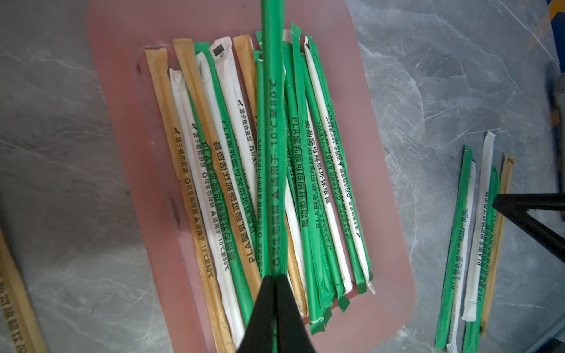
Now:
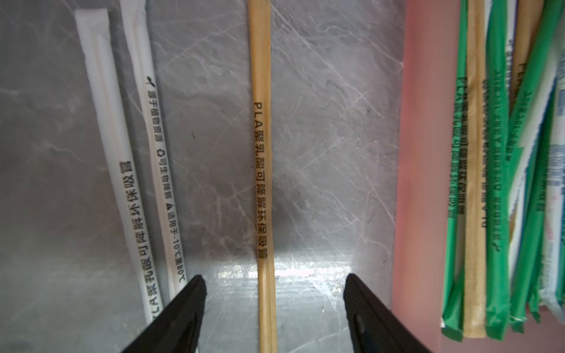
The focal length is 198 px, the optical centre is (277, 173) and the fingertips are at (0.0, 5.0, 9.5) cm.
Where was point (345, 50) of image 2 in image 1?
[86, 148]
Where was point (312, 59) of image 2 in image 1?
[48, 167]
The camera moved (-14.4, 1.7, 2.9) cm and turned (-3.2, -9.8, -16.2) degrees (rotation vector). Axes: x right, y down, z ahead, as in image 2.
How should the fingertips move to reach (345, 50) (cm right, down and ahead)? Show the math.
Match in image 1: (86, 148)
Lens distortion: small
With the camera's turn undone = (86, 148) rotated by (3.2, 9.8, 16.2) degrees = (154, 99)
Parallax in x = 154 - 345 = -191 px
Pixels from centre = 154 - 277 = -123 px
Depth = (focal length * move right - pixels from centre * move ahead) / parallax = (198 * (-14.4) - (-123) * 2.9) / (-191) = (-2851.2 - (-356.7)) / (-191) = -2494.5 / (-191) = 13.1 cm
Right of the camera ~ 4.5 cm
Down from the camera ~ -7.7 cm
From the fingertips = (right, down, depth) - fingertips = (4.5, -7.7, 13.1) - (0.0, 5.0, 9.5) = (4.5, -12.7, 3.6) cm
Would the fingertips close on that exact spot? no
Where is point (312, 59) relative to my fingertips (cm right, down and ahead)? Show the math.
Match in image 1: (48, 167)
Lens distortion: small
With the camera's turn undone = (48, 167) rotated by (3.2, 9.8, 16.2) degrees = (123, 107)
Parallax in x = 123 - 312 = -189 px
Pixels from centre = 123 - 277 = -154 px
Depth = (focal length * move right - pixels from centre * move ahead) / parallax = (198 * (-14.4) - (-154) * 2.9) / (-189) = (-2851.2 - (-446.6)) / (-189) = -2404.6 / (-189) = 12.7 cm
Right of the camera ~ 2.3 cm
Down from the camera ~ -6.9 cm
From the fingertips = (right, down, depth) - fingertips = (2.3, -6.9, 12.7) - (0.0, 5.0, 9.5) = (2.3, -11.9, 3.2) cm
Would the fingertips close on that exact spot? no
